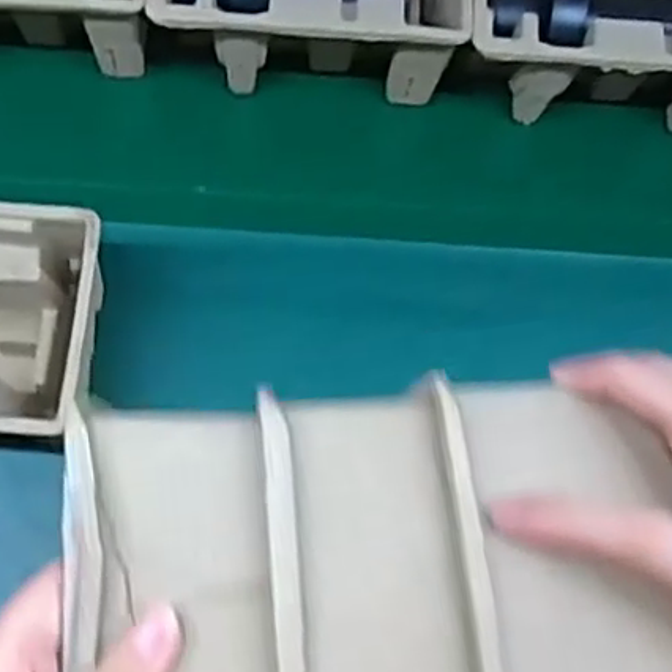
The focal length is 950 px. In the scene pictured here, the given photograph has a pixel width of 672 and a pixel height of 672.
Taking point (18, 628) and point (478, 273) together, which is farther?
point (478, 273)

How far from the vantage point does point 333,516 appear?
0.32 meters

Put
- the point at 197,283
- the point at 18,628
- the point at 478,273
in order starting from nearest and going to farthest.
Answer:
the point at 18,628, the point at 197,283, the point at 478,273

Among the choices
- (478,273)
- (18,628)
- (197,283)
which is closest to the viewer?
(18,628)

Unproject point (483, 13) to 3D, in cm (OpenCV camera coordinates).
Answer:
(10.1, -22.3, 66.0)

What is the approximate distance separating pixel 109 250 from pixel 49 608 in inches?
15.86

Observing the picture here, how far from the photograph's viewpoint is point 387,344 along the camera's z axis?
31.02 inches

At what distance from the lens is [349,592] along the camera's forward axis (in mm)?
314

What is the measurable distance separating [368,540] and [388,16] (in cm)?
44.2

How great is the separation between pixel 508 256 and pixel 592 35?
18.4cm

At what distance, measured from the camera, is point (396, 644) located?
1.034ft

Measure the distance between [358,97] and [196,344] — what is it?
24.0cm

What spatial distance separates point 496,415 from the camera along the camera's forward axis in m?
0.34

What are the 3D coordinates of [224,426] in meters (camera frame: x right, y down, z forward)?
(-0.039, 0.032, 0.331)

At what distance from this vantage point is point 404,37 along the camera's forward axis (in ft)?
2.15

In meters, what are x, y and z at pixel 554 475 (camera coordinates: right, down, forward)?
(0.077, 0.049, 0.337)

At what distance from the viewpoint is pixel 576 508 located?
30.3 centimetres

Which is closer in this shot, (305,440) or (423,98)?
(305,440)

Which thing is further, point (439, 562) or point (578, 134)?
point (578, 134)

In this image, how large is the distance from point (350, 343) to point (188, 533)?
17.82 inches

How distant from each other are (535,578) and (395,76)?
1.629 ft

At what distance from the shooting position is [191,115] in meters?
0.75

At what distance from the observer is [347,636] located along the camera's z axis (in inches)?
12.30
